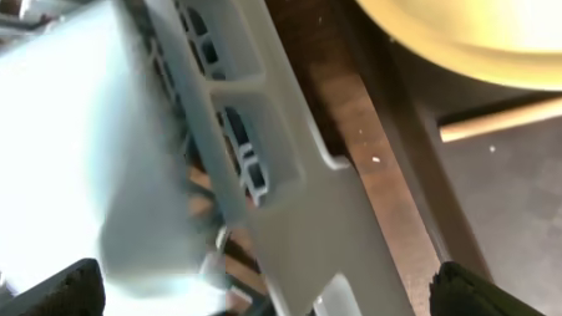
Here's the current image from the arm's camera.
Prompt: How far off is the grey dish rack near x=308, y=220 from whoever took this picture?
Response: 133 millimetres

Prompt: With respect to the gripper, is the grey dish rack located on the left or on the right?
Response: right

